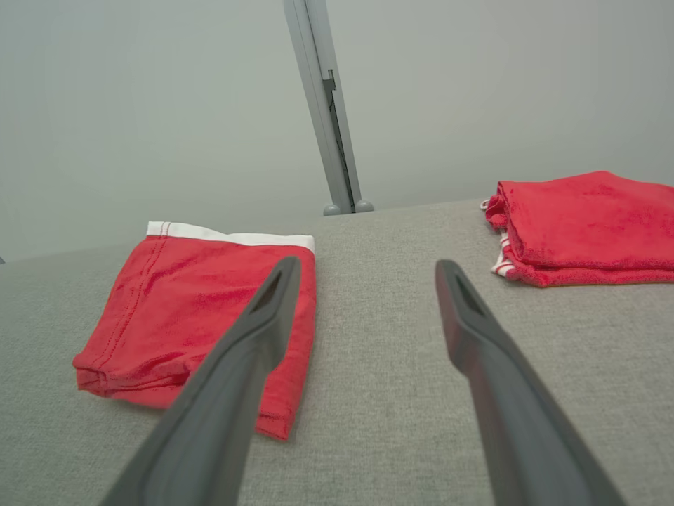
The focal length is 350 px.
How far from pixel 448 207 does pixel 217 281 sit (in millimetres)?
273

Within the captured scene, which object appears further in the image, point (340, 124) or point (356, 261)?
point (340, 124)

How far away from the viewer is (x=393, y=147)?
653 mm

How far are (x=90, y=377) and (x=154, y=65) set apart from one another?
0.612 metres

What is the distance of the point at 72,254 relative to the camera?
52.9 cm

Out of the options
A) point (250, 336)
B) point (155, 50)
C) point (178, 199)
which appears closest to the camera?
point (250, 336)

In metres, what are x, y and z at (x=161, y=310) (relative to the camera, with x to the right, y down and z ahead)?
(-0.120, 0.040, 0.249)

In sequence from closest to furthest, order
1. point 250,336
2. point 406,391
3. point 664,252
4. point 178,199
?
1. point 250,336
2. point 406,391
3. point 664,252
4. point 178,199

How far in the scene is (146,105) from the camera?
0.683 metres

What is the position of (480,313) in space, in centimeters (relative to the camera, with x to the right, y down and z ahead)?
(3.5, 1.5, 8.2)

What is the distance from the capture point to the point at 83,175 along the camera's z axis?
2.618 ft

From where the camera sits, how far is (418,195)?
0.701 meters

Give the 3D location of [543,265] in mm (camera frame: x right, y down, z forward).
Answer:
(161, 9, 253)

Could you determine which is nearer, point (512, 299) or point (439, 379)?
point (439, 379)

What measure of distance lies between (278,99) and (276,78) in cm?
3.5

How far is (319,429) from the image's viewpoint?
20.2 centimetres

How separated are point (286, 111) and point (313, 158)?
0.098 meters

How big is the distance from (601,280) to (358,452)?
0.214 m

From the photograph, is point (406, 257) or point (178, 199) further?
point (178, 199)

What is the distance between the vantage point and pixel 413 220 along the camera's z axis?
39.2 centimetres

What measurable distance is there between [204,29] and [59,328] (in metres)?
0.513

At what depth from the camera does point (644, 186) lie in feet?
0.954

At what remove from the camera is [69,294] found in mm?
405
